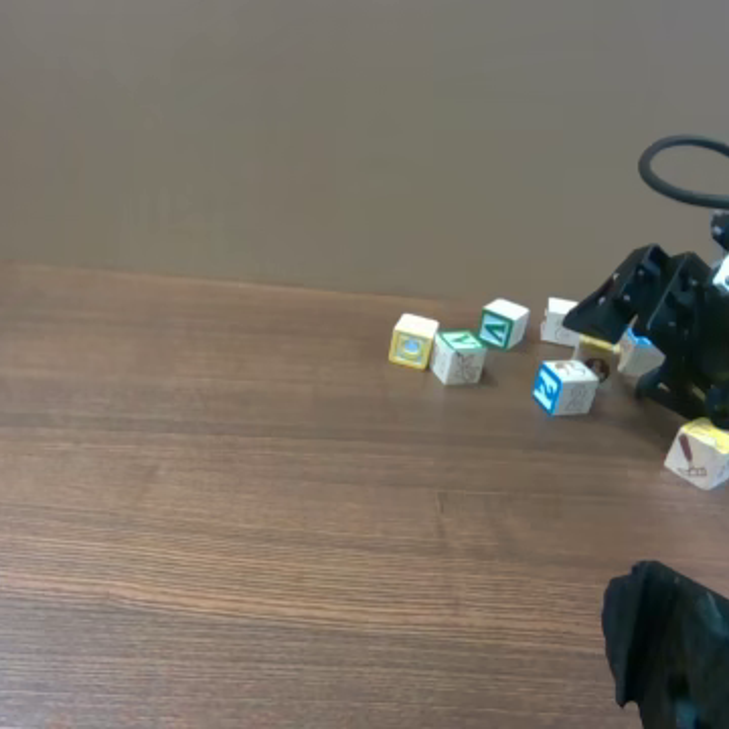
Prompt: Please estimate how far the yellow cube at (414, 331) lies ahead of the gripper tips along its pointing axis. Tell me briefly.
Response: 15.8 inches from the fingertips.

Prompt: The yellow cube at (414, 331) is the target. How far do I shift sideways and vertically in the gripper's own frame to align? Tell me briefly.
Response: Move 3.3 inches right and 5.0 inches down.

